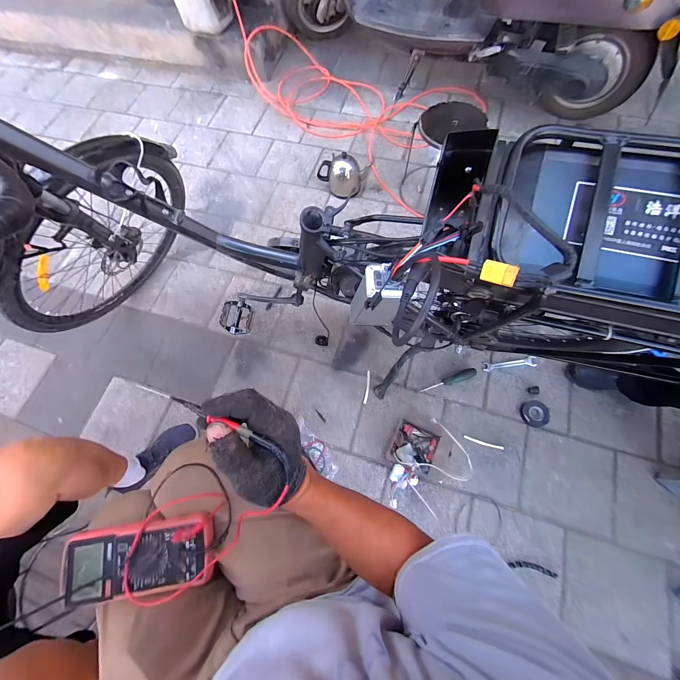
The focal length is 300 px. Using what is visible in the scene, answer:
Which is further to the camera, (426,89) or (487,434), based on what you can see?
(426,89)

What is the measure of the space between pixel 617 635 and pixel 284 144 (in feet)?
6.575

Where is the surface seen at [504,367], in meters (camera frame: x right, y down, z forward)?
(0.534, 0.090, 0.992)

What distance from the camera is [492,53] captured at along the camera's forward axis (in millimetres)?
1173

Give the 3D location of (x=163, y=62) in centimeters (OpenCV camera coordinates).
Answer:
(-97.8, -153.4, 166.7)

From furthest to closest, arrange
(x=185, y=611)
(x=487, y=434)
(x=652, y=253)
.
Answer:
1. (x=487, y=434)
2. (x=185, y=611)
3. (x=652, y=253)

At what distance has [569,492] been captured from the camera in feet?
2.849

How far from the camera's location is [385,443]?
0.931 m

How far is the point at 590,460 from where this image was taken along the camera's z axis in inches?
34.37

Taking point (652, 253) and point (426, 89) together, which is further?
point (426, 89)

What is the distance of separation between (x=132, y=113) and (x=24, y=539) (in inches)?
74.40

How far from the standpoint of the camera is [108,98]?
63.56 inches

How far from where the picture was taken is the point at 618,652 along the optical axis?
2.409 feet

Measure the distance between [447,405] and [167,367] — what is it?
3.163 feet

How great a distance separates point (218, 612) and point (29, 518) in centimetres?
39.2

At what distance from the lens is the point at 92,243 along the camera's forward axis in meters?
0.879

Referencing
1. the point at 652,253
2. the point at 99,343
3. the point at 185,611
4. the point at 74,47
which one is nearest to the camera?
the point at 652,253

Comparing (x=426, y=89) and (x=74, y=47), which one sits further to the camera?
(x=74, y=47)

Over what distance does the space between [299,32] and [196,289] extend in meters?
1.587

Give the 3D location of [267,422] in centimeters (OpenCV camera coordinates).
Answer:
(-7.3, 8.3, 30.4)

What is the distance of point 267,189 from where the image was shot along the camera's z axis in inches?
52.93

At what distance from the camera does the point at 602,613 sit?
0.772 metres

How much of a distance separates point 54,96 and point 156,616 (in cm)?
249.6
